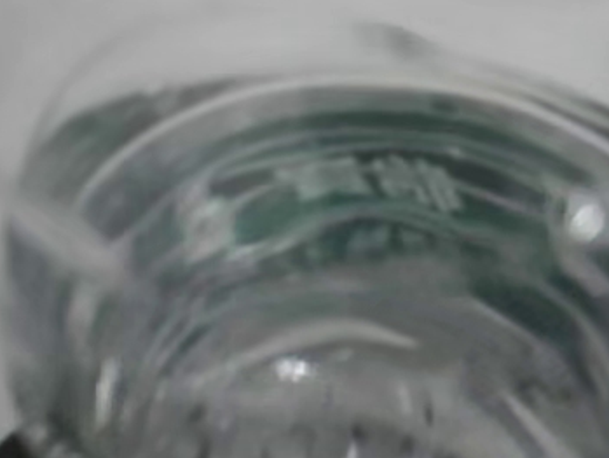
Input: For my depth test, please say which of pixel [65, 147] and pixel [210, 34] is the farther object.
Output: Pixel [210, 34] lies farther out.
Input: From this vantage point, how far off is pixel [7, 77] in cm?
Output: 27.3 cm or so.
Input: In this image, which is closer: pixel [86, 16] or pixel [49, 152]?
Output: Pixel [49, 152].
Input: How far back from the lens is pixel [512, 30] in cm?
Output: It's 33.3 cm away.
Input: Next, the distance between pixel [316, 264] and pixel [65, 147]. (in cm)
Output: About 8.5 cm apart.
Input: Checking: how far is pixel [316, 264] from my camera right now in cm?
Output: Maybe 21.0 cm.
